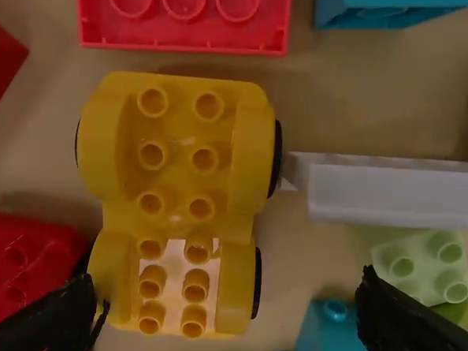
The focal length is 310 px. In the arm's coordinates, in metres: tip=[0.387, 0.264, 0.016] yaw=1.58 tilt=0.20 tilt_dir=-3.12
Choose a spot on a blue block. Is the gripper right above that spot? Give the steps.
Blue block: pixel (343, 8)
Where the gripper would land: (224, 289)
Offset right in the picture ≈ 0.032 m
Offset up in the picture ≈ 0.080 m
Picture right, in the arm's axes = (cos(yaw), sin(yaw)) = (cos(1.58), sin(1.58)) = (-0.009, 1.000)
Picture up, in the arm's axes = (-sin(yaw), cos(yaw)) = (-1.000, -0.009)
Move = offset right · picture right + offset up · picture up = 0.032 · (-0.009, 1.000) + 0.080 · (-1.000, -0.009) = (-0.080, 0.031) m
Goal = tip + move = (0.387, 0.264) + (-0.080, 0.031) = (0.307, 0.295) m
Length of the move = √((-0.080)² + 0.031²) = 0.086 m
Lined up (within 0.02 m)? 0.086 ≥ 0.02, so no
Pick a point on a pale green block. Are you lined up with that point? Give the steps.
Pale green block: pixel (423, 262)
Where the gripper would land: (224, 289)
Offset right in the picture ≈ 0.071 m
Offset up in the picture ≈ 0.000 m
Picture right, in the arm's axes = (cos(yaw), sin(yaw)) = (cos(1.58), sin(1.58)) = (-0.009, 1.000)
Picture up, in the arm's axes = (-sin(yaw), cos(yaw)) = (-1.000, -0.009)
Move = offset right · picture right + offset up · picture up = 0.071 · (-0.009, 1.000) + 0.000 · (-1.000, -0.009) = (-0.001, 0.071) m
Goal = tip + move = (0.387, 0.264) + (-0.001, 0.071) = (0.386, 0.335) m
Length of the move = √((-0.001)² + 0.071²) = 0.071 m
Lined up (within 0.02 m)? 0.071 ≥ 0.02, so no
